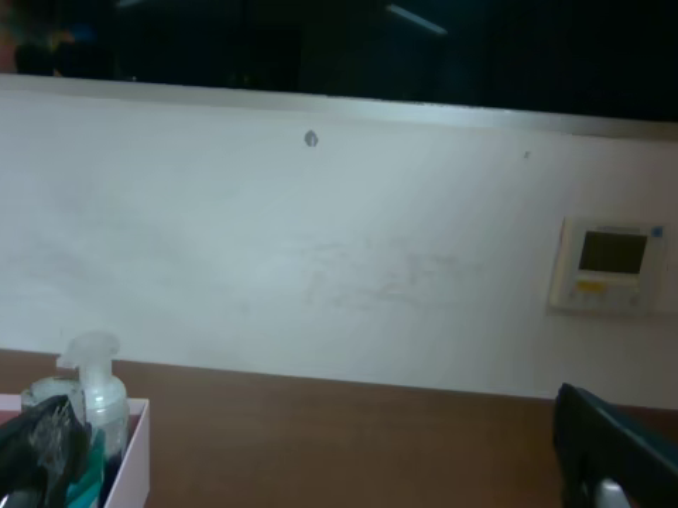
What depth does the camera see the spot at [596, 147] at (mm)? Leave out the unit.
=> 619
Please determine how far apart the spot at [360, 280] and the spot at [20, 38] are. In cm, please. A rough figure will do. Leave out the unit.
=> 56
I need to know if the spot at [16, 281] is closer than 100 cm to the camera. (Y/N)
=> Y
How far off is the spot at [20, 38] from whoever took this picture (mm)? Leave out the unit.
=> 561
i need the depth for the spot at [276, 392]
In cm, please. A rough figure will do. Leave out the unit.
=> 61
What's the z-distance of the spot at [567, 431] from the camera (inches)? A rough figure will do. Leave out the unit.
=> 3
